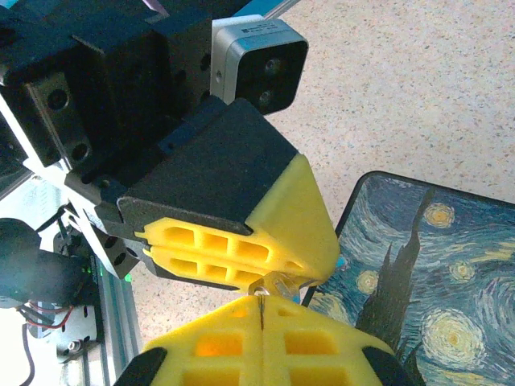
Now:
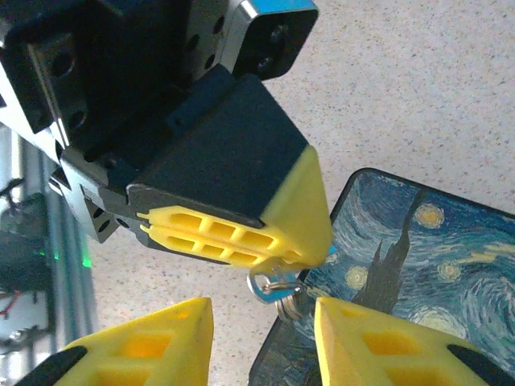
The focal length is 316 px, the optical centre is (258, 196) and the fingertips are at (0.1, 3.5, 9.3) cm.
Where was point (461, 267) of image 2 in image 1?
[475, 266]
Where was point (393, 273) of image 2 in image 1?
[403, 275]
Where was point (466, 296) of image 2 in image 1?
[481, 296]
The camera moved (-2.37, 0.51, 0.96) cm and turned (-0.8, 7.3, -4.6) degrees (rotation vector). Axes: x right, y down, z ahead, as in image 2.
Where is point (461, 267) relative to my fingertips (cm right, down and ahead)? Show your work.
Same point in image 1: (475, 266)
Lens distortion: small
Without the rotation = (475, 266) rotated by (0.8, -7.3, 4.6) degrees = (414, 271)
Disparity in x = 414 - 461 = -47 px
Pixels from centre = 414 - 258 = 156 px
Depth = (focal length · move right - pixels from centre · move ahead) / disparity = (316 · (-2.37) - 156 · 0.96) / (-47) = (-748.92 - 149.76) / (-47) = -898.68 / (-47) = 19.1 cm
Right of the camera ≈ 12.4 cm
Down from the camera ≈ 4.4 cm
Offset = (right, down, depth) - fingertips = (12.4, 4.4, 19.1) - (0.1, 3.5, 9.3) = (12.3, 0.9, 9.8) cm
Between the fingers? no
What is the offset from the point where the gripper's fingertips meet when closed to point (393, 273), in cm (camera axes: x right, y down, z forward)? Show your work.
Same point in image 1: (403, 275)
Lens distortion: small
Without the rotation = (403, 275) rotated by (0.8, -7.3, 4.6) degrees = (350, 276)
Disparity in x = 350 - 393 = -43 px
Pixels from centre = 350 - 258 = 92 px
Depth = (focal length · move right - pixels from centre · move ahead) / disparity = (316 · (-2.37) - 92 · 0.96) / (-43) = (-748.92 - 88.32) / (-43) = -837.24 / (-43) = 19.5 cm
Right of the camera = (x - centre x) · depth / focal length = (393 - 258) · 19.5 / 316 = 8.3 cm
Down from the camera = (y - centre y) · depth / focal length = (273 - 196) · 19.5 / 316 = 4.8 cm
Offset = (right, down, depth) - fingertips = (8.3, 4.8, 19.5) - (0.1, 3.5, 9.3) = (8.2, 1.3, 10.2) cm
Between the fingers? no
